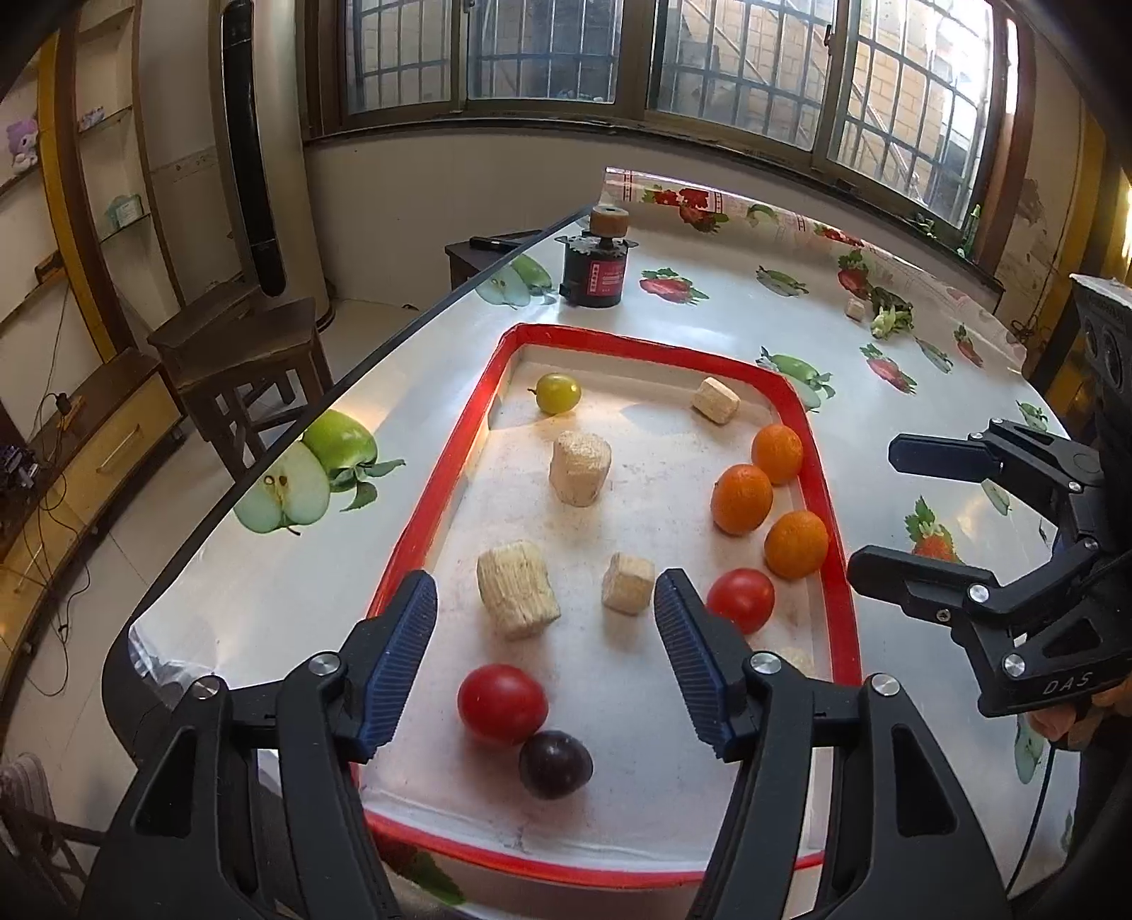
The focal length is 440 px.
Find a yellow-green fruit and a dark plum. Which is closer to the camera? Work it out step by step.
Yellow-green fruit: at (557, 393), depth ≈ 26.1 cm
Dark plum: at (556, 765), depth ≈ 12.0 cm
Comparison: 12.0 < 26.1
Closer: dark plum
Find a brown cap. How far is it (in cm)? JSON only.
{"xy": [610, 221], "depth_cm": 32.7}
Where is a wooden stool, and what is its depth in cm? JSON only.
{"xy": [241, 354], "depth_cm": 82.7}
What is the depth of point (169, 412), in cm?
109.9
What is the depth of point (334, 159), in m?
1.363
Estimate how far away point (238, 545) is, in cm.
18.0
